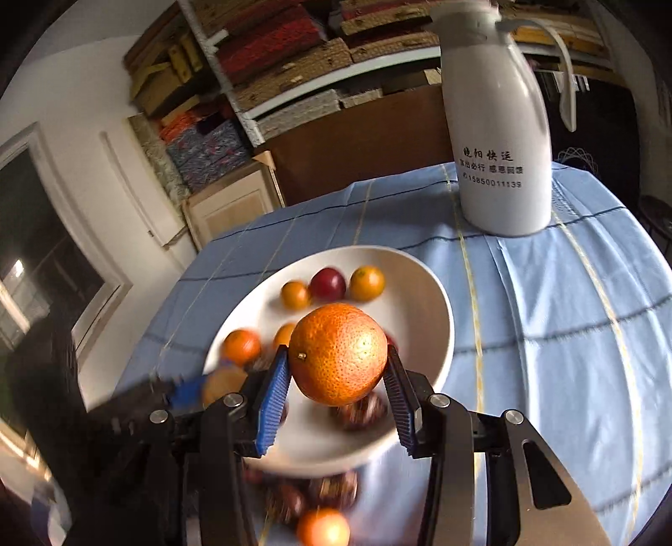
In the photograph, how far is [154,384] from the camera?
5.89 inches

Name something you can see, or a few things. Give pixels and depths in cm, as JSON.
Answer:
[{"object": "plate", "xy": [429, 294], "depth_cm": 22.7}, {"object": "blue checked tablecloth", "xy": [546, 336], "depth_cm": 16.9}, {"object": "white thermos jug", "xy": [500, 160], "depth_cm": 21.4}, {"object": "large orange", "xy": [338, 353], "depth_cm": 9.7}]

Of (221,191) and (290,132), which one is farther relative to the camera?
(221,191)

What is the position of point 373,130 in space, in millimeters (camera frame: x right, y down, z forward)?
(143, -631, 907)

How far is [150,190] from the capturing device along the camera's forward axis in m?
1.099

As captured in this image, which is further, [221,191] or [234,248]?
[221,191]

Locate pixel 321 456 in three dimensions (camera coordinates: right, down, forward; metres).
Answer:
(-0.012, 0.126, 0.162)

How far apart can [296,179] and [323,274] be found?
0.971 m

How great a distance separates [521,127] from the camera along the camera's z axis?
0.180 meters

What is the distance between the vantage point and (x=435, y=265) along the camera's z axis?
0.284m

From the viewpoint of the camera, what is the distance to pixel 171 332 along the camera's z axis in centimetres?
40.4

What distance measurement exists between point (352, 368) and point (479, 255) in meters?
0.245

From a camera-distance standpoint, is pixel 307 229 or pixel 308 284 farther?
pixel 307 229

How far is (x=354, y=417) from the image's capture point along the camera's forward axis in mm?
166

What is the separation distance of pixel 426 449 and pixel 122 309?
1.420 metres

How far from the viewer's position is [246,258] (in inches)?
19.31

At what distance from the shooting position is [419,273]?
244 mm

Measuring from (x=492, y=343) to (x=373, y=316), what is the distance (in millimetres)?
121
